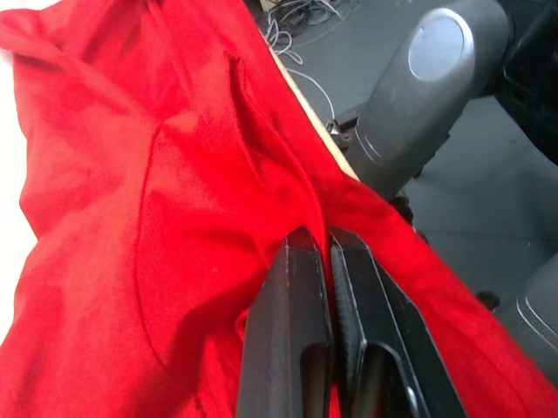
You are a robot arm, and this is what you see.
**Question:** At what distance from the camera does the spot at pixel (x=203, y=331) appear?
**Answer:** 0.093 meters

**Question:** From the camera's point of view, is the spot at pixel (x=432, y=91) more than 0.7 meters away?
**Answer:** No

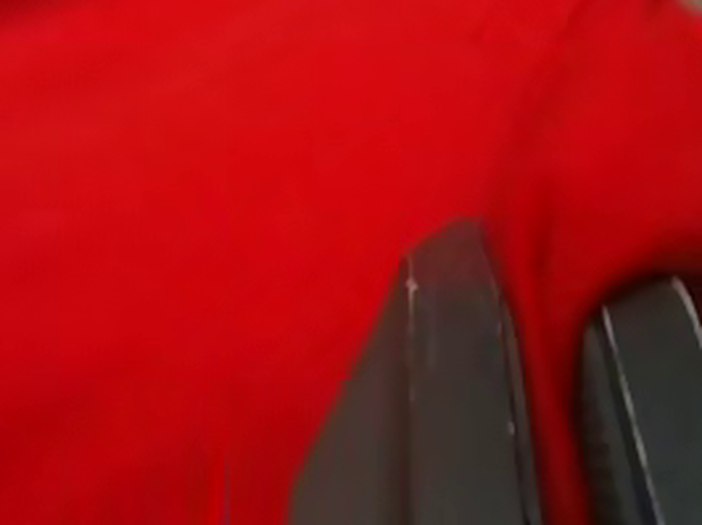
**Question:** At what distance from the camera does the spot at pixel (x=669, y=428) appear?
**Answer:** 0.063 meters

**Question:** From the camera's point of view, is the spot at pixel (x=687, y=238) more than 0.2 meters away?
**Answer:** No

